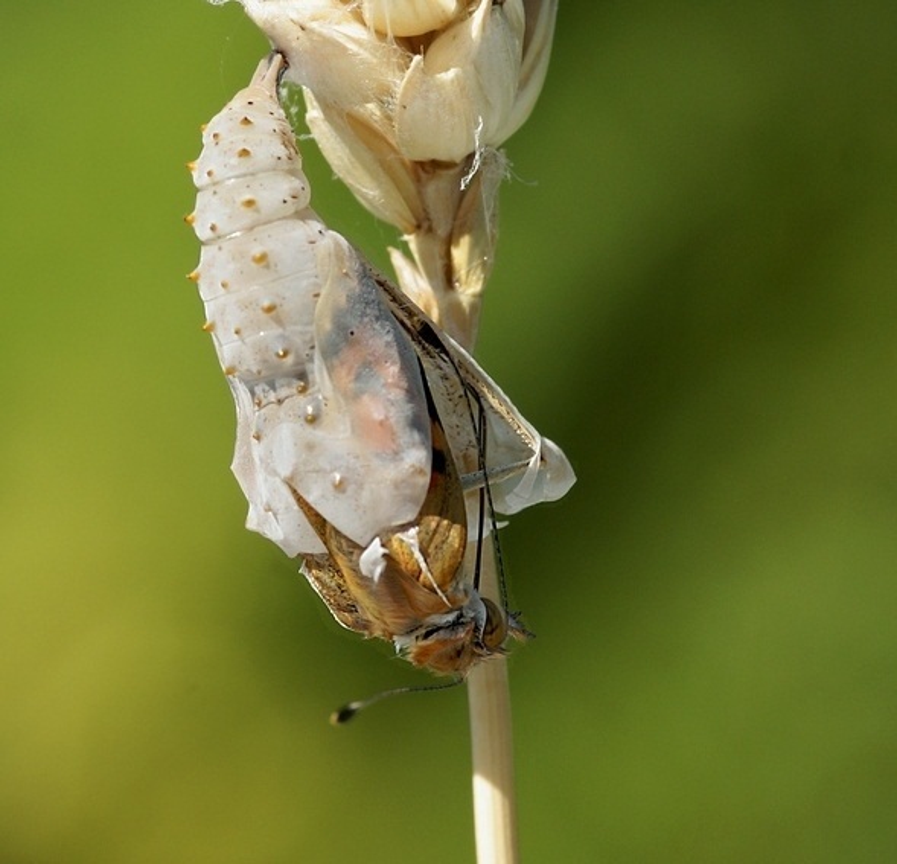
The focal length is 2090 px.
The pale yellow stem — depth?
Around 3.5 inches
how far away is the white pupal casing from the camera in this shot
Around 3.6 inches
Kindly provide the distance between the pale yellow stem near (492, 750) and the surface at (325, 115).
Around 1.1 inches
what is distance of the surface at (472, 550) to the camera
Around 3.7 inches
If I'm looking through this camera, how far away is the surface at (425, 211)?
Around 3.7 inches
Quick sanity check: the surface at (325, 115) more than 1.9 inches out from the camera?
Yes
